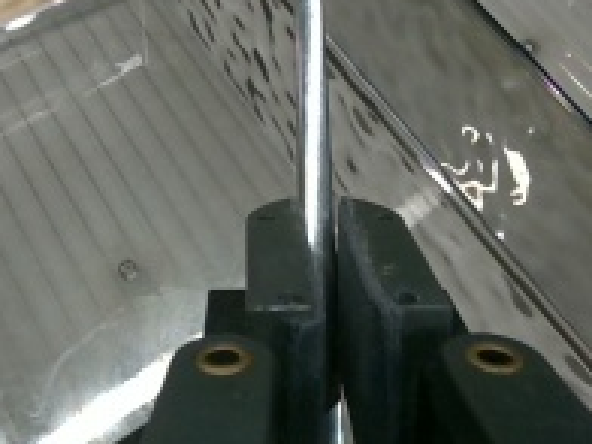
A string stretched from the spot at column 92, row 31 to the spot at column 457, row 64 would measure 6.0 inches.
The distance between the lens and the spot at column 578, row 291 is 8.9 inches.
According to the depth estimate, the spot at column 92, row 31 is 10.7 inches from the camera.
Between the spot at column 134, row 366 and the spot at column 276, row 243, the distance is 5.9 inches.
